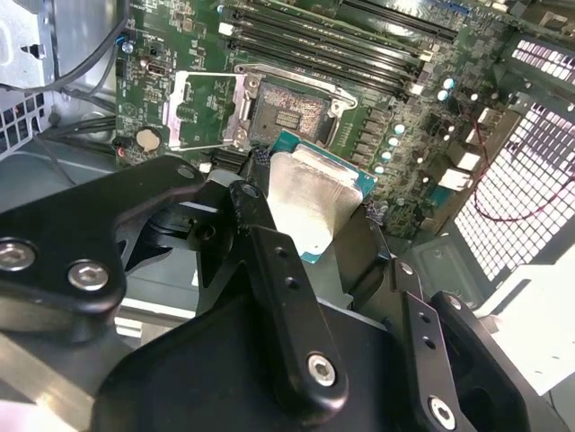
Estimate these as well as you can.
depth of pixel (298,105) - 0.29 m
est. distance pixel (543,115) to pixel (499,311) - 0.14 m
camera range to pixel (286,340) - 0.06 m
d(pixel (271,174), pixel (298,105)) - 0.17 m
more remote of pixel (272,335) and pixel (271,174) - Pixel (271,174)
